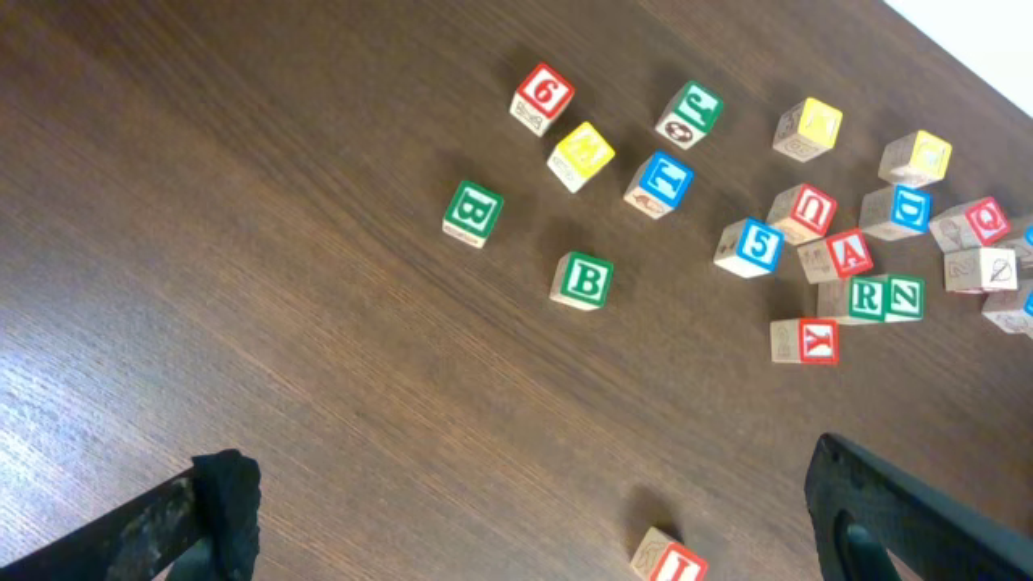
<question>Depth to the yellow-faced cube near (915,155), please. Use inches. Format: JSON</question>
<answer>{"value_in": 15.3}</answer>
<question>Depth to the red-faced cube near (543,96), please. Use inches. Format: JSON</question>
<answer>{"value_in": 13.8}</answer>
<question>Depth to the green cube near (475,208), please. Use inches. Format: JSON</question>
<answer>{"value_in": 13.2}</answer>
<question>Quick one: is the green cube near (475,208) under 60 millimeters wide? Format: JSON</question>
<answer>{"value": true}</answer>
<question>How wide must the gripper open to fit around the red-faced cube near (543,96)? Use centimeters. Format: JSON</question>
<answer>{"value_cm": 3.1}</answer>
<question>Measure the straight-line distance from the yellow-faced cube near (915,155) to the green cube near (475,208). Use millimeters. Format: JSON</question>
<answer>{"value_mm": 334}</answer>
